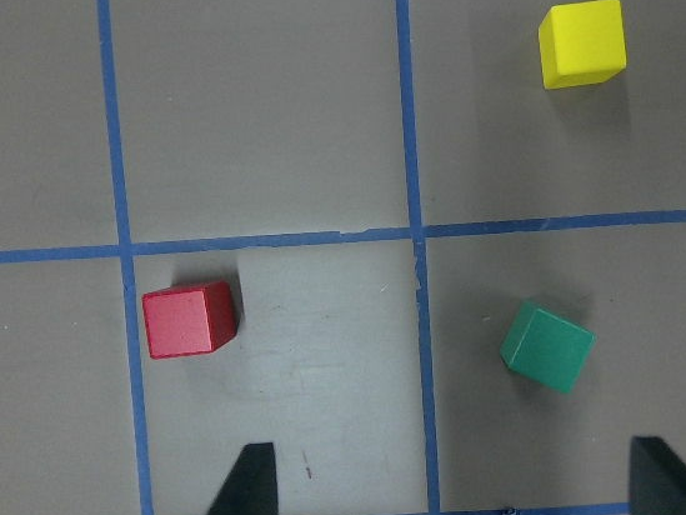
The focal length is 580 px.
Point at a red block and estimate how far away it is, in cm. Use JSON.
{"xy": [190, 320], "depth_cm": 42.9}
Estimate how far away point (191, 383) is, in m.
0.484
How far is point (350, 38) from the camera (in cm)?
46.5
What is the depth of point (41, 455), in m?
0.488
